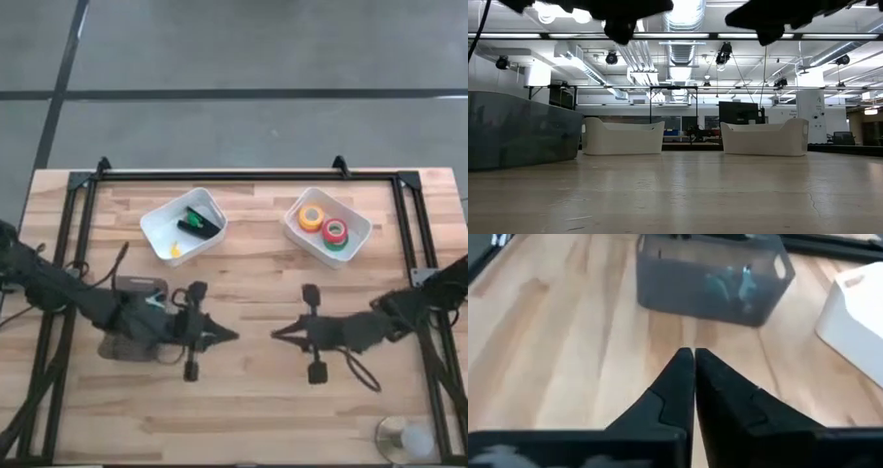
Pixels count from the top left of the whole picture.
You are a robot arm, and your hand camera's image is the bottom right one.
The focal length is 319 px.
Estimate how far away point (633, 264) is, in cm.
49.1
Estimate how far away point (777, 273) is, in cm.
40.2
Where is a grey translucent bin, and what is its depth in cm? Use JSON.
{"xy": [712, 279], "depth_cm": 38.1}
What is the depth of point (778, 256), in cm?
45.6
